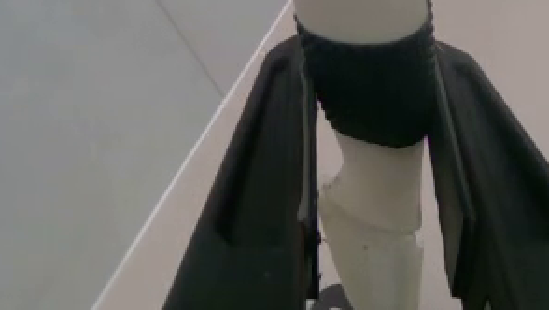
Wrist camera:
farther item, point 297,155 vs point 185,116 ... point 185,116
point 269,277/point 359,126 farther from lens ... point 359,126
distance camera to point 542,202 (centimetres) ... 7.4
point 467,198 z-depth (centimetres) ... 7.9
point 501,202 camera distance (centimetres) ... 7.5
